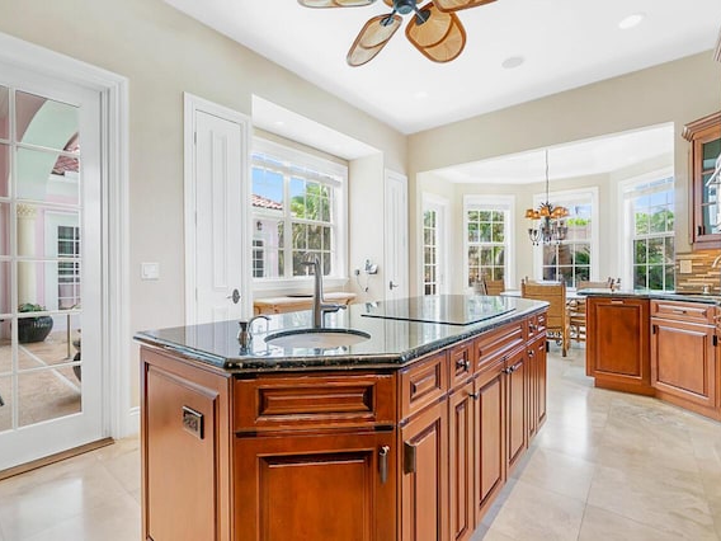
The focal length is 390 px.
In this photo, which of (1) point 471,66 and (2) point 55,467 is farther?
(1) point 471,66

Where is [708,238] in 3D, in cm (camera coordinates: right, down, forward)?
(291, -27, 326)

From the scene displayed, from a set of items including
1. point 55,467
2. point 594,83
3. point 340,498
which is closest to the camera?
point 340,498

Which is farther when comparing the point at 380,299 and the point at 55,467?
the point at 380,299

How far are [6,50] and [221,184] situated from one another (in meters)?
1.43

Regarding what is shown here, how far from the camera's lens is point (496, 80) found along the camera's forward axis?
13.5 feet

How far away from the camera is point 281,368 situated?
1.02 meters

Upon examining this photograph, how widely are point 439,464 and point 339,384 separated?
1.66 ft

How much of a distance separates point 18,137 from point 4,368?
1.32 metres

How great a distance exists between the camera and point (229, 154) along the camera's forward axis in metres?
3.24

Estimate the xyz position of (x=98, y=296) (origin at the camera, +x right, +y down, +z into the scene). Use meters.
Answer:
(-1.70, 0.17, 2.51)

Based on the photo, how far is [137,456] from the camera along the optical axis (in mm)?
2311

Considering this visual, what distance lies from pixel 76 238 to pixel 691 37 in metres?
5.09

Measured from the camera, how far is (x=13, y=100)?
7.22 feet

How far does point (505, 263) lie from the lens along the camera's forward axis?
7508mm

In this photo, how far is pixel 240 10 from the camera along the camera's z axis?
2957 mm

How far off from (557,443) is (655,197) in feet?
16.6

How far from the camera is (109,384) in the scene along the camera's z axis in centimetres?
253

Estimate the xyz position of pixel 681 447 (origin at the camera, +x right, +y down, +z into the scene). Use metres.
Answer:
(2.03, 1.12, 2.47)

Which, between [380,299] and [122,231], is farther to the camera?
[380,299]

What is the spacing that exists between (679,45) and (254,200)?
4.37 m

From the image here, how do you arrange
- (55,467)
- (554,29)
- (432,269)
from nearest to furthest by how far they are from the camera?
(55,467), (554,29), (432,269)

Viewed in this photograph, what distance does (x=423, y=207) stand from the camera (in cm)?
633
